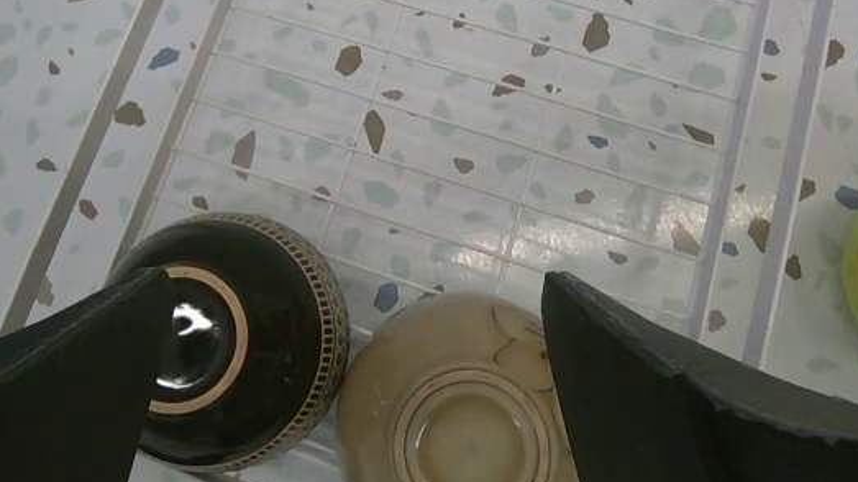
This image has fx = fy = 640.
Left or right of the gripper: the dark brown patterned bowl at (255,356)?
left
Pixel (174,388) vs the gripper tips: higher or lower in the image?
lower
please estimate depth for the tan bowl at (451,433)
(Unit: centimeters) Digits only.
21.9
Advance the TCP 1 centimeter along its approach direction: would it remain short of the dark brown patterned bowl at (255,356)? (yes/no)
yes
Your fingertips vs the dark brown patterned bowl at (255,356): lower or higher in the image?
higher
